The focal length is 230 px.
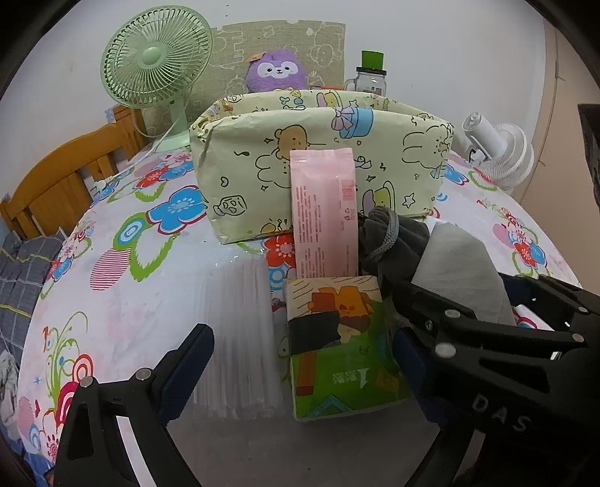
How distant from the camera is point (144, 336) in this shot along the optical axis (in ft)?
0.406

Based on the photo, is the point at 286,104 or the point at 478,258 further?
the point at 286,104

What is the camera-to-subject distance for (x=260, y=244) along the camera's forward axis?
6.97 inches

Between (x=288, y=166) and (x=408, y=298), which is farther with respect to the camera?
(x=288, y=166)

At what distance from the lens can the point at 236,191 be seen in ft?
0.460

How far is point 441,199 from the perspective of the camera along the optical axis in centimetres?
22.6

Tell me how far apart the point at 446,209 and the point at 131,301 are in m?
0.315

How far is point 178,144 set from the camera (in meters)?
0.375

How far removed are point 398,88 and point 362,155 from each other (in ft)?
2.060

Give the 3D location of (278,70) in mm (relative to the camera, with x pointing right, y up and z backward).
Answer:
(-52, 420, -372)

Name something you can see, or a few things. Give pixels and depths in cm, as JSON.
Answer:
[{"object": "flower-print tablecloth", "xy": [124, 300], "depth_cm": 14.2}, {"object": "tall pink plastic packet", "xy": [324, 214], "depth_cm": 13.2}, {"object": "white folded soft pack", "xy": [461, 270], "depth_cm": 10.6}, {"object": "dark grey drawstring pouch", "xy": [390, 240], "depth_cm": 13.3}]

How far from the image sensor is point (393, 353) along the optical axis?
0.300ft

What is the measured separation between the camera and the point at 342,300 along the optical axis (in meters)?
0.111

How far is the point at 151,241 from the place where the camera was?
0.613 feet

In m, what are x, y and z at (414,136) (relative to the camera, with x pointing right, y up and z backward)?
(0.079, 0.089, -0.131)

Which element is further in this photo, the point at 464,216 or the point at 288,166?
the point at 464,216

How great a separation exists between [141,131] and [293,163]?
60.4 cm

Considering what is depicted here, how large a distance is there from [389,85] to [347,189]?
642mm
